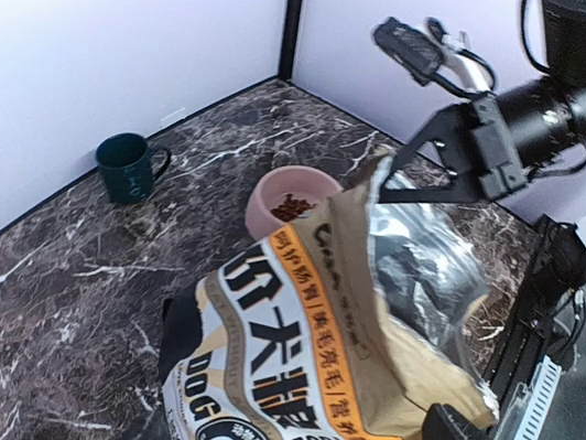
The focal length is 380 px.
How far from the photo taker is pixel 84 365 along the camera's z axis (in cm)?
40.2

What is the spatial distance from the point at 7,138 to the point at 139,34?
0.28 meters

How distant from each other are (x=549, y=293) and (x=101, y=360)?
68.2 cm

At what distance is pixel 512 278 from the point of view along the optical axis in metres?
0.57

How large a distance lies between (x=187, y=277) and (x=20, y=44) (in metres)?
0.43

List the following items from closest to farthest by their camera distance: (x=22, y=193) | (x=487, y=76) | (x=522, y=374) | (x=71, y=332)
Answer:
(x=487, y=76), (x=71, y=332), (x=522, y=374), (x=22, y=193)

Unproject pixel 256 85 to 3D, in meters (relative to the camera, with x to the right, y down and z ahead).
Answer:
(-0.091, -0.335, 0.902)

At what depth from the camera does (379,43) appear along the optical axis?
24.4cm

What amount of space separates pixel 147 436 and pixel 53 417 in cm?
42.1

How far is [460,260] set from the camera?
10.34 inches

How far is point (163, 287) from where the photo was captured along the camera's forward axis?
19.45 inches

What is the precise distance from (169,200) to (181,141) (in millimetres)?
157

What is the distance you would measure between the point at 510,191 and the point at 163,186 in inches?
21.42

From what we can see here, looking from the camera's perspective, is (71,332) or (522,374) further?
(522,374)

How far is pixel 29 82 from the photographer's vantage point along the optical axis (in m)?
0.45

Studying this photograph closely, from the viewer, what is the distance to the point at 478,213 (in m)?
0.67

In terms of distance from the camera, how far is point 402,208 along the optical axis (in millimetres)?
270

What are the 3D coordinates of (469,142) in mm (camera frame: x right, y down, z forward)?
(115, -51, 226)

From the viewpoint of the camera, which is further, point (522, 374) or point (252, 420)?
point (522, 374)

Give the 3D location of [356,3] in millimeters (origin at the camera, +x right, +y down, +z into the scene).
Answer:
(140, -477, 737)

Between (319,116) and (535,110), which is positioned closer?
(535,110)

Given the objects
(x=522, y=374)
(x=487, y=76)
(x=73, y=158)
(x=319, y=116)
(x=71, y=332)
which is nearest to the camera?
(x=487, y=76)

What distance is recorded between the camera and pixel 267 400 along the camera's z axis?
21.6cm
